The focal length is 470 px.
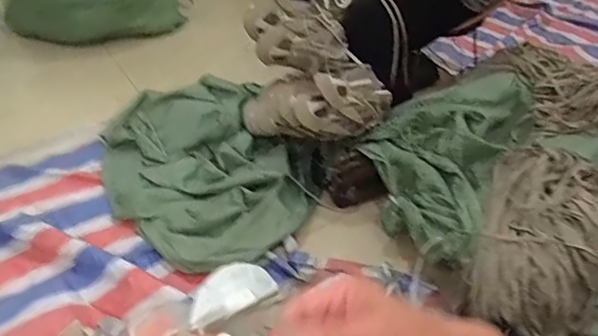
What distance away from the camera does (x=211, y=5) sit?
6.461ft

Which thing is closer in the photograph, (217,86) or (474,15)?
(474,15)

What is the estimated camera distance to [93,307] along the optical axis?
3.179ft

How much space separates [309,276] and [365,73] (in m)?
0.494

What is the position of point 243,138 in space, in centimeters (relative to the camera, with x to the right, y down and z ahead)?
(-14.8, -7.8, 126.5)

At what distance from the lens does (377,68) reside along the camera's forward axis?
1195mm

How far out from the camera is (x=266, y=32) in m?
1.075

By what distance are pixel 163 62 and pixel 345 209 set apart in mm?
904

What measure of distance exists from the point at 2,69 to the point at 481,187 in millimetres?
1636

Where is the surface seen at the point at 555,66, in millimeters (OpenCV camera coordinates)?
(593, -234, 1096)

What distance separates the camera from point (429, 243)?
3.184 feet

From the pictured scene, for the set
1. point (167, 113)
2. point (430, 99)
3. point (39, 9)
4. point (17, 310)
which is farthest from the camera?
point (39, 9)

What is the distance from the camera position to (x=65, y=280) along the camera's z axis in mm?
1021

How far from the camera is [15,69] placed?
1.682 m

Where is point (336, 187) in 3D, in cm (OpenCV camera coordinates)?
(9.1, 4.9, 115.8)

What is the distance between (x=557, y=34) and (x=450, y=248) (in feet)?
4.231

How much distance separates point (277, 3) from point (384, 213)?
537 mm

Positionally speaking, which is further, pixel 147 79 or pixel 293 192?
pixel 147 79

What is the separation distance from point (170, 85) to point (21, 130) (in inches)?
20.05

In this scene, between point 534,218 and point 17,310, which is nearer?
point 534,218

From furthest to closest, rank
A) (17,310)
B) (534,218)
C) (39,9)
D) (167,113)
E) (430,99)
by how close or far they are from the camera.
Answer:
(39,9), (167,113), (430,99), (17,310), (534,218)

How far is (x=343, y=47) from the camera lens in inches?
43.12

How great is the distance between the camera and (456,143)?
104.2 cm
